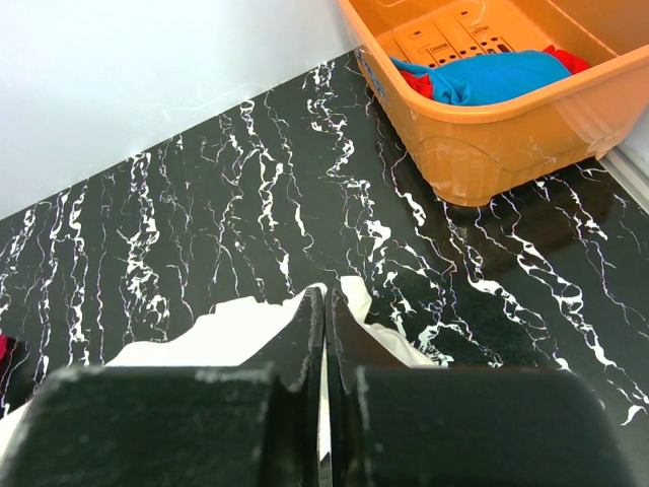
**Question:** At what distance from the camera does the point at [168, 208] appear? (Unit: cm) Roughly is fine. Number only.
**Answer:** 62

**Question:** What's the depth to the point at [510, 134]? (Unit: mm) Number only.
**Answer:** 345

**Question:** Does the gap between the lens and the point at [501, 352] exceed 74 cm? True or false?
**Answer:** False

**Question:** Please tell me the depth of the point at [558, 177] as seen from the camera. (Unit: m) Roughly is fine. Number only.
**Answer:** 0.45

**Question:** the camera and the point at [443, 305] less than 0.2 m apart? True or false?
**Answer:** False

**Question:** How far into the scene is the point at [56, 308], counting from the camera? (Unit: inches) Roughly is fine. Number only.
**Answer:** 23

